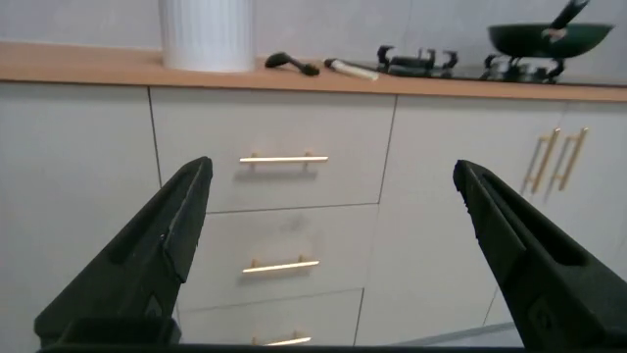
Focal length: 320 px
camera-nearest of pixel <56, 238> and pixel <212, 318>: pixel <56, 238>
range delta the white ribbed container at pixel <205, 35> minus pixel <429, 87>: -9.6 cm
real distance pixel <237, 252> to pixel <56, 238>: 30.6 cm
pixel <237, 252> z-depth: 64.7 cm
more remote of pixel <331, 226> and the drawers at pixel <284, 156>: pixel <331, 226>
